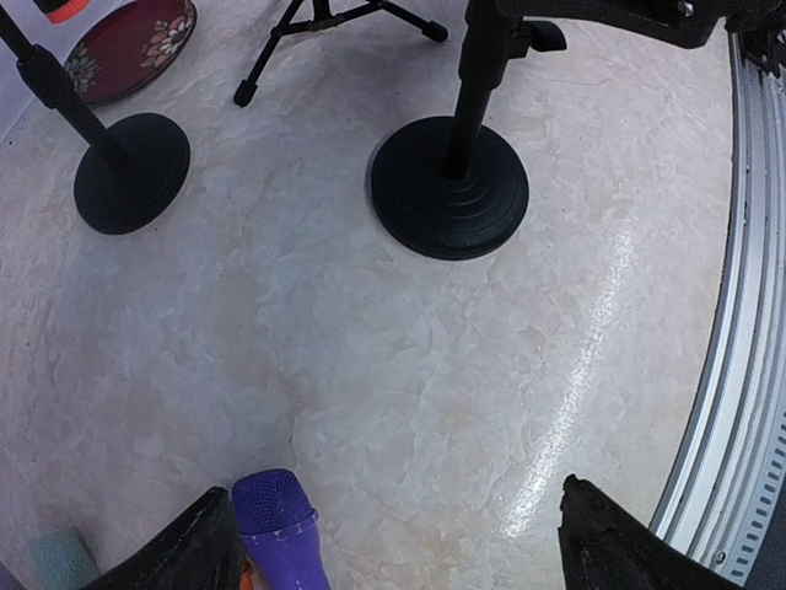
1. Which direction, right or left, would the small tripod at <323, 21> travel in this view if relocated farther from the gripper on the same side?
left
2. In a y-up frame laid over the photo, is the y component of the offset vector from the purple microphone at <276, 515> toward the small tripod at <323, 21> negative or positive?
positive
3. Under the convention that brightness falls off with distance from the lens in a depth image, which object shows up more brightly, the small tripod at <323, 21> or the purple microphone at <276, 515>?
the purple microphone
